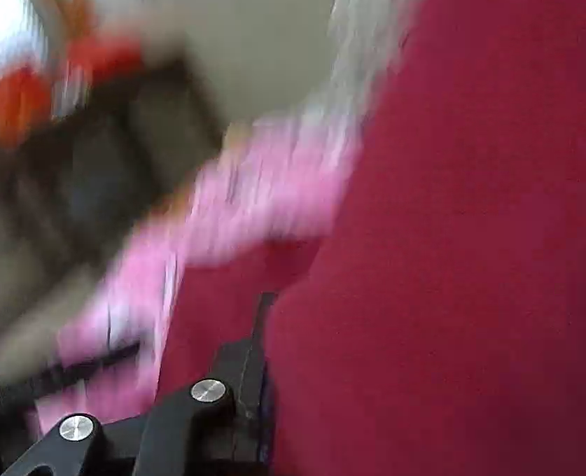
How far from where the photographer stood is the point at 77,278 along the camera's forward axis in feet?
6.723

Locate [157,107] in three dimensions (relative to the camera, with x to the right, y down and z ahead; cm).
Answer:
(-66.7, -63.0, 198.4)

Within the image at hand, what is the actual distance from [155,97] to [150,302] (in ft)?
5.925

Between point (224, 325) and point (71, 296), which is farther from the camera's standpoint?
point (71, 296)

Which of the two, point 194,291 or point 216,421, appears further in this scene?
point 194,291

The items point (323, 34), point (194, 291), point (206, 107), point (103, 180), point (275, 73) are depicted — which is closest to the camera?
point (194, 291)

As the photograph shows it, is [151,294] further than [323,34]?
No

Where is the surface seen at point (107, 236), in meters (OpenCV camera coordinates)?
(-1.071, 0.010, 2.348)

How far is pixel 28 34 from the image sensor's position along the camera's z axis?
6.102 ft

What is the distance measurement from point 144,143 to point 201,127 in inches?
23.15

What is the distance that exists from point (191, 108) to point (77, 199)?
0.930 m

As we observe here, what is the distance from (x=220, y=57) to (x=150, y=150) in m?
0.916

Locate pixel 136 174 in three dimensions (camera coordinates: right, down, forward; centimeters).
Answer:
(-93.0, -36.2, 242.9)

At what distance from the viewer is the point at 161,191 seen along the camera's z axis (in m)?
2.503

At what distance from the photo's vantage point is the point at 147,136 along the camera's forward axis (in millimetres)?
2213

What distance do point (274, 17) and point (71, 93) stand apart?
2.596 feet

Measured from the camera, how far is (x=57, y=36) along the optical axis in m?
1.965

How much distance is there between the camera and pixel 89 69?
1635mm

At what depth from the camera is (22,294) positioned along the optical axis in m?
2.030

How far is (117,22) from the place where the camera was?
1.819 m

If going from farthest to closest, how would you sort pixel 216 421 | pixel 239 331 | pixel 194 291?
pixel 194 291, pixel 239 331, pixel 216 421

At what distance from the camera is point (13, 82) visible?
4.660 feet

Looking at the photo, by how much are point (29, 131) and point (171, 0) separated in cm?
79.2
